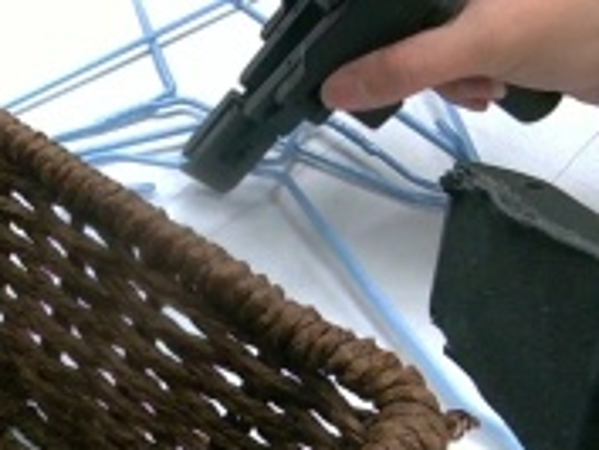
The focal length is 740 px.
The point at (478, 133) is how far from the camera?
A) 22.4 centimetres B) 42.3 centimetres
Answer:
B)
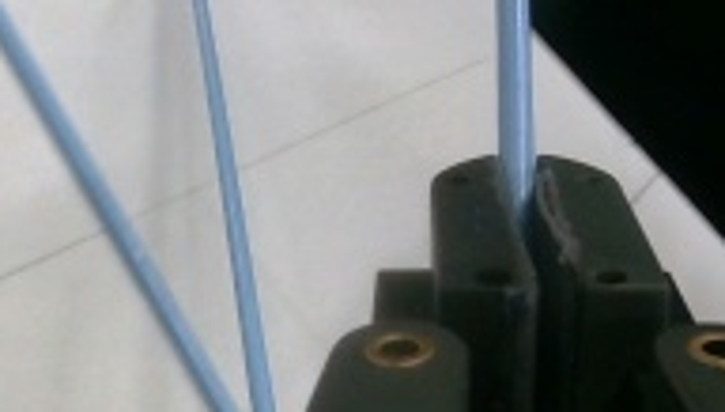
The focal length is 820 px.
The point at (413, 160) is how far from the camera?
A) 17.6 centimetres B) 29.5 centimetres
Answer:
B)
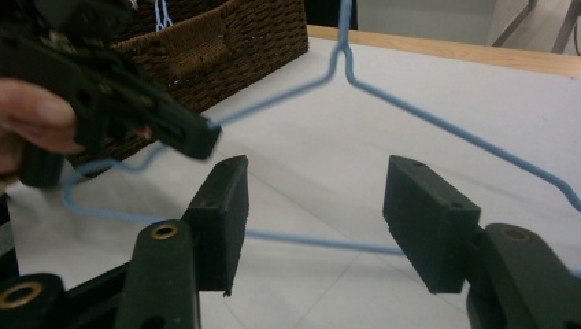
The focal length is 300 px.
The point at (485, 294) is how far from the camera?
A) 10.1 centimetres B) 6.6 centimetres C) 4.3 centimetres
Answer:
B)
